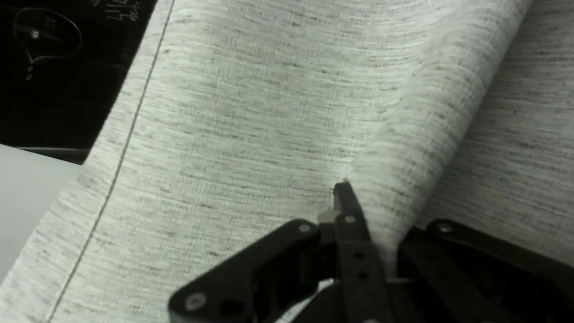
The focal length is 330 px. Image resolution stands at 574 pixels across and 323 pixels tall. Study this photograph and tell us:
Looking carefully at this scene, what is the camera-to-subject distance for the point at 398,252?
105 mm

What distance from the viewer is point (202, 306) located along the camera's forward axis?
0.085m

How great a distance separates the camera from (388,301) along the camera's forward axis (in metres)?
0.078

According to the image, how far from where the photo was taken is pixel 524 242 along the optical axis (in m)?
0.148

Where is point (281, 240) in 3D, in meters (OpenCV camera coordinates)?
(-0.002, 0.027, 0.113)

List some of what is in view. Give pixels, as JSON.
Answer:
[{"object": "curtain", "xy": [246, 111]}]

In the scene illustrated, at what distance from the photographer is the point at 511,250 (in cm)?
10.6

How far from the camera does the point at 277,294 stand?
0.109 m

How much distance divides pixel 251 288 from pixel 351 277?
28 mm

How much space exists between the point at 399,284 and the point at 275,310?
41 mm

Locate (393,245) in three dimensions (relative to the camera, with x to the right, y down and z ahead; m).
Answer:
(0.035, 0.028, 0.112)

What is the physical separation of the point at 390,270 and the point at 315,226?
3.0 cm

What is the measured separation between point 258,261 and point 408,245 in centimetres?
4.7

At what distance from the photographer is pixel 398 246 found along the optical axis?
0.107 metres

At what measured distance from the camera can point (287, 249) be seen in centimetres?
10.8
